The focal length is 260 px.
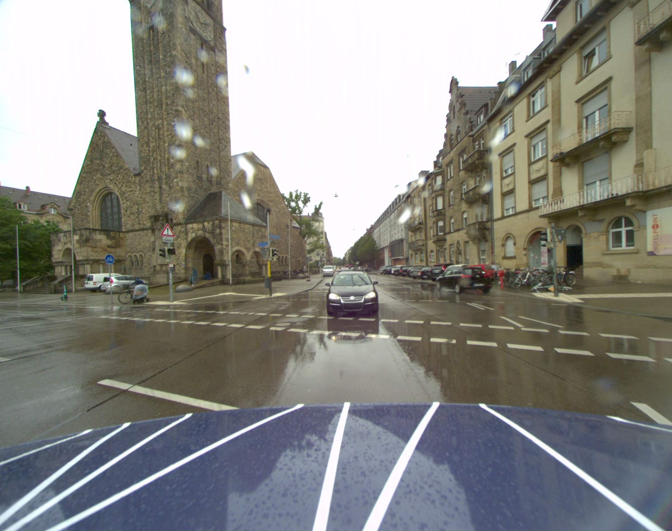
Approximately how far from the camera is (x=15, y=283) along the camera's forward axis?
3568 centimetres

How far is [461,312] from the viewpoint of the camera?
910 centimetres

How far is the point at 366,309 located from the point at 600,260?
15.7m

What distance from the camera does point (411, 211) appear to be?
5340 cm

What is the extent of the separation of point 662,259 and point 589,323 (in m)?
5.21

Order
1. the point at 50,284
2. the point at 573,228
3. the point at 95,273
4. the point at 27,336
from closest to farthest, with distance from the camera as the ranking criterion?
the point at 27,336 → the point at 573,228 → the point at 50,284 → the point at 95,273

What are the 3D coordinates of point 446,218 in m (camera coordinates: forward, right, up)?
(36.23, 15.55, 6.47)

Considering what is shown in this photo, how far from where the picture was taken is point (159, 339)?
699cm

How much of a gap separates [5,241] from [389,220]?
7151 cm

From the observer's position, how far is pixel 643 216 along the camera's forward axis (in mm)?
12596

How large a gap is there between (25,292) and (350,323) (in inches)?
1605

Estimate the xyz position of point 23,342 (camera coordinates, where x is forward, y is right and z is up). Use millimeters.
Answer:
(7389, -8306, -2072)

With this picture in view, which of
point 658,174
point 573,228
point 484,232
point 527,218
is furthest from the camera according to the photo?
point 484,232

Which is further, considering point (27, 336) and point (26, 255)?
point (26, 255)

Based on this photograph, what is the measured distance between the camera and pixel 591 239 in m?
15.3

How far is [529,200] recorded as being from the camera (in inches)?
807

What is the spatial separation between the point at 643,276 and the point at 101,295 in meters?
37.6

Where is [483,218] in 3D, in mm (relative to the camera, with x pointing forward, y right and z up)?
(27284, 15710, 4975)

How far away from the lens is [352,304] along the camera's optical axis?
340 inches

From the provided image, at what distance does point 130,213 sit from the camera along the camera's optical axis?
3250cm

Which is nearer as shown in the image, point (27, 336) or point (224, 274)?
point (27, 336)

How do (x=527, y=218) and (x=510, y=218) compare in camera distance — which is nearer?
(x=527, y=218)

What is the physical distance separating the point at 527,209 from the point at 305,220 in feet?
194
